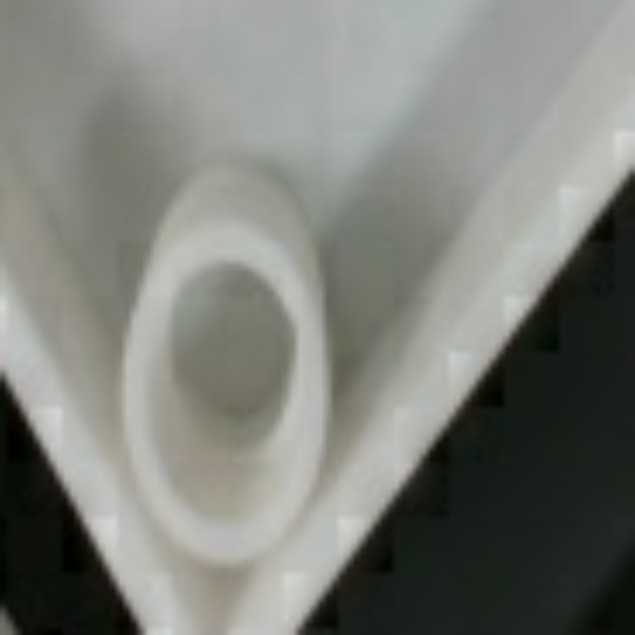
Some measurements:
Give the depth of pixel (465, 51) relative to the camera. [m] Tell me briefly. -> Seen from the camera, pixel (465, 51) lies at a depth of 0.196 m.
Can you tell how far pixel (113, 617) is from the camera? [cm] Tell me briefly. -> The z-distance from the camera to pixel (113, 617) is 21.4 cm.
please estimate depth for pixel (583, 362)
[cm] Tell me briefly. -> The range from the camera to pixel (583, 362) is 20.7 cm.
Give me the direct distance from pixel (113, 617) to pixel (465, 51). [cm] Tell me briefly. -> Pixel (113, 617) and pixel (465, 51) sit about 9.0 cm from each other.
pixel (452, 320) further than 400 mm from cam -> No.
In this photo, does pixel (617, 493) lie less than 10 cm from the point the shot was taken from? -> No.
